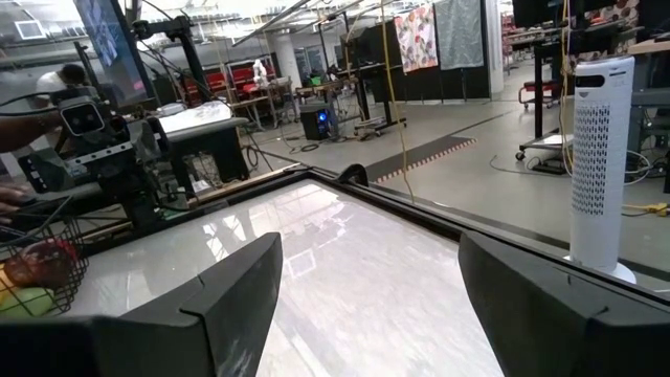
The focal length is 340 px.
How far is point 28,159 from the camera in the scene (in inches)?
18.22

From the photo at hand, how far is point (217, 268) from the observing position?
0.261ft

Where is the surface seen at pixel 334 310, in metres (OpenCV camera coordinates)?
(-0.005, 0.123, 0.357)

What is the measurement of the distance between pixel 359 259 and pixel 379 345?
15.2cm

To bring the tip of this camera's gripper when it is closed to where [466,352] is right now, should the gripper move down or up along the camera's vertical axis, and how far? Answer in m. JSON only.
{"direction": "down", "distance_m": 0.111}

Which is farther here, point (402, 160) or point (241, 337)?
point (402, 160)

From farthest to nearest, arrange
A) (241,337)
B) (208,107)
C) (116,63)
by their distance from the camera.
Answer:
(208,107) > (116,63) > (241,337)

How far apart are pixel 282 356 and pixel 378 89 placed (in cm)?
544.6

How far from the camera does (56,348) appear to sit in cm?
3.7

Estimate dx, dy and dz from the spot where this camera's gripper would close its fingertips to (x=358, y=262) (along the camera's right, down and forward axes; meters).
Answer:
(0.014, 0.070, 0.327)

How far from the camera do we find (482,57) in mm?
5541

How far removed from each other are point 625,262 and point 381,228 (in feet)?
5.54

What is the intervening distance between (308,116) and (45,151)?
16.977ft

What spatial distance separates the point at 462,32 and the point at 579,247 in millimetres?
5140

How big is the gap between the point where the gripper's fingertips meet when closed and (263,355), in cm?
25.9

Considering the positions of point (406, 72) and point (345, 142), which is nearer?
point (345, 142)

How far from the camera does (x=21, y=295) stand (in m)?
0.43

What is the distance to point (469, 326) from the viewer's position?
0.980 ft

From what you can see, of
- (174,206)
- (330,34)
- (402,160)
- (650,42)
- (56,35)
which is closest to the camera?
(174,206)

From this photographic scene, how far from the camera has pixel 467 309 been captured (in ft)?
1.04

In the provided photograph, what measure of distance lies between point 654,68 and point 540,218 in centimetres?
136.8

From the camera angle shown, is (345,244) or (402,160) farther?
(402,160)

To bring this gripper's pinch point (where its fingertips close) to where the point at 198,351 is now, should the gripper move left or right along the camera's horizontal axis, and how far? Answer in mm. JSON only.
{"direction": "left", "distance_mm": 37}

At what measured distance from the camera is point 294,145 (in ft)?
18.05

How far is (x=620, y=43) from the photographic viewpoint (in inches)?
98.39

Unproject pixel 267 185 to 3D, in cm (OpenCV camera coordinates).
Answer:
(-16.8, -1.6, 79.6)

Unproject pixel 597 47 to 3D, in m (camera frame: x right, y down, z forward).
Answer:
(1.894, -1.068, 2.473)
